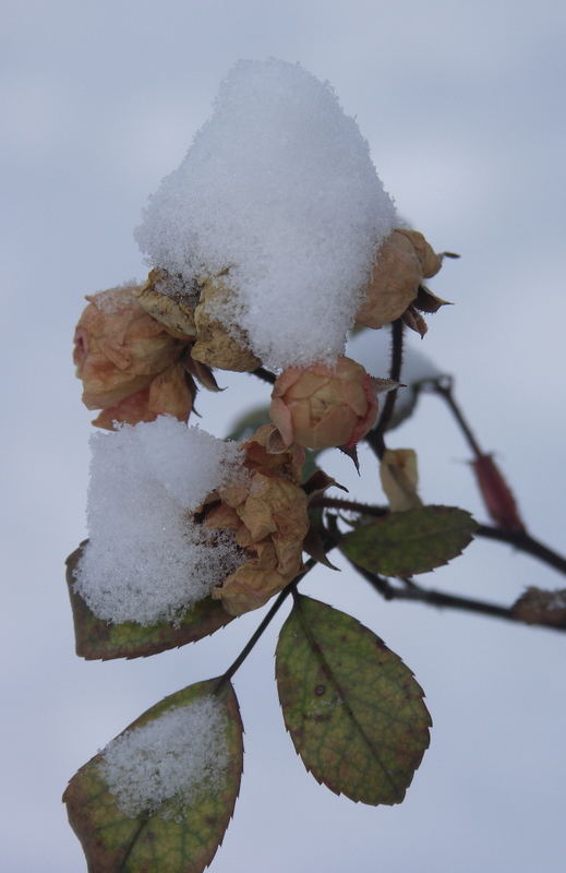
Given the twig seen at <392, 395> and the withered rose seen at <262, 523>, return the one farther from the camera. Answer in JSON.
Answer:
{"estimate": "twig"}
Tell me how long the twig seen at <392, 395> is, end to end. Answer in centimeters. Answer in JSON.
Answer:
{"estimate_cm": 2.7}
Estimate depth: the green leaf seen at <350, 705>. Answer in centimeters. Answer in JSON.
Answer:
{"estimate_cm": 23.7}
Judging by the image, how wide do you think the green leaf seen at <350, 705> is? Answer in centimeters. Answer in JSON.
Answer:
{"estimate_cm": 2.2}
Need the green leaf seen at <350, 705>'s length. Answer in centimeters. Answer in JSON.
Answer:
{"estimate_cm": 3.7}
